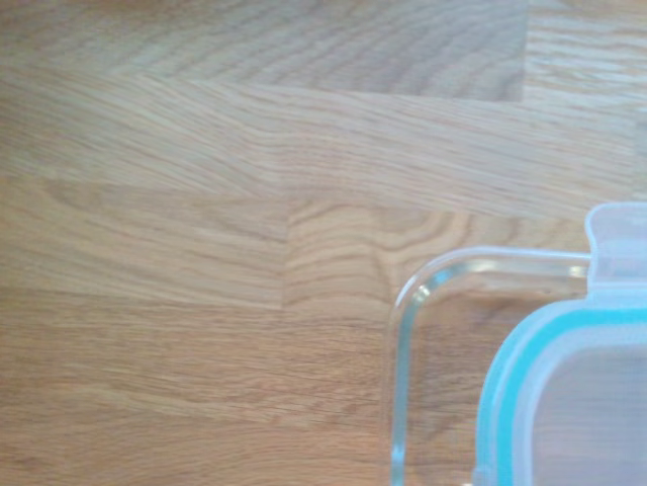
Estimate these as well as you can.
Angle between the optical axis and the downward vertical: 4°
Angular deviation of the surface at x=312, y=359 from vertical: 90°
